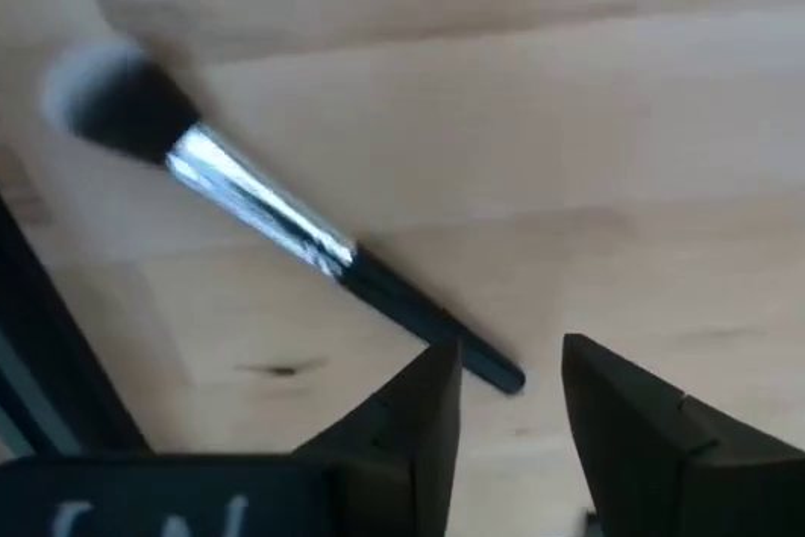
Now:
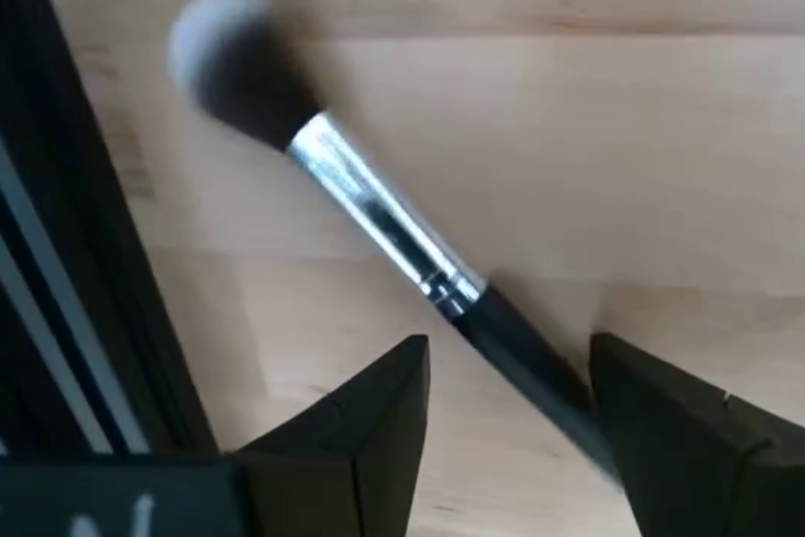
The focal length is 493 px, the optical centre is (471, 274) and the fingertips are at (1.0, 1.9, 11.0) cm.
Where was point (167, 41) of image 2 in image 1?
[40, 86]
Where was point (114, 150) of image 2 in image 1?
[2, 184]
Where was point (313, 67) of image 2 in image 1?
[183, 90]
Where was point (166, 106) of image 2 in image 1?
[43, 140]
